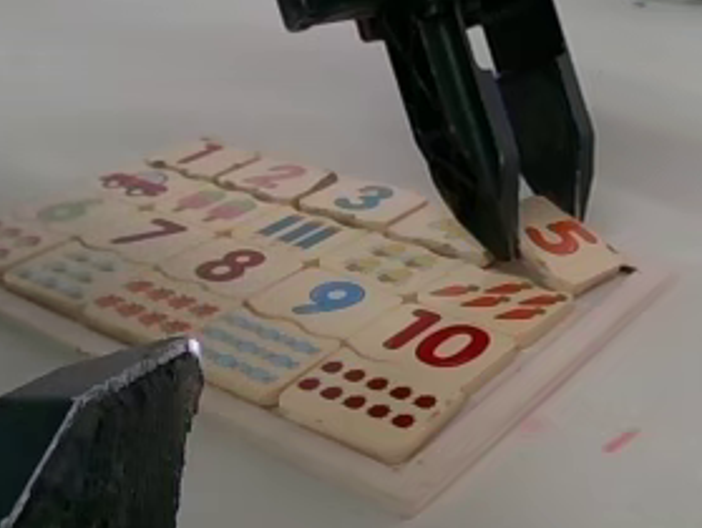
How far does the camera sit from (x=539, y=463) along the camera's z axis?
20.8 centimetres

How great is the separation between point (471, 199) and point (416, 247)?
1.03 inches

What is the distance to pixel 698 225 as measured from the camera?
0.309m

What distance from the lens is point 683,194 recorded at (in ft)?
1.080

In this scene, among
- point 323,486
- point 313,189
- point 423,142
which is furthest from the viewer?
point 313,189

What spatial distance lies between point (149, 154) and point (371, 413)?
0.205m

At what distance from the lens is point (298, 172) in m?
0.348

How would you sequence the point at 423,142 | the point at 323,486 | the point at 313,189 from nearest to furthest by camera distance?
the point at 323,486, the point at 423,142, the point at 313,189

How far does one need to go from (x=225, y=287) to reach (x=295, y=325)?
3.0 centimetres

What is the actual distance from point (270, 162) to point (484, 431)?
0.168 meters

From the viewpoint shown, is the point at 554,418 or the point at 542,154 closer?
the point at 554,418

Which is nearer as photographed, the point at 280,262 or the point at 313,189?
the point at 280,262

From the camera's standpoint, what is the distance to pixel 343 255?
0.289 metres

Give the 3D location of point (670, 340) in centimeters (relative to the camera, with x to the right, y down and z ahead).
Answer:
(8.3, 2.0, 24.9)

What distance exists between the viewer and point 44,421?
0.075 metres

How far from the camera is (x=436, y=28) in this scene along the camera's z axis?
26.2cm

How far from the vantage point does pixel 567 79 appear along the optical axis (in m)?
0.285

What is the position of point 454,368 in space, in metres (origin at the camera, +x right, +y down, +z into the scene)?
(0.025, 0.025, 0.233)

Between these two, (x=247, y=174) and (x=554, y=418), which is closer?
(x=554, y=418)

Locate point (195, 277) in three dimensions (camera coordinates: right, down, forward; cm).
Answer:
(-4.3, 0.4, 28.3)

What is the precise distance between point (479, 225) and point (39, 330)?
122mm

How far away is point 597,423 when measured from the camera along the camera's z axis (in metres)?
0.220

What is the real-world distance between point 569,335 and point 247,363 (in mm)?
82
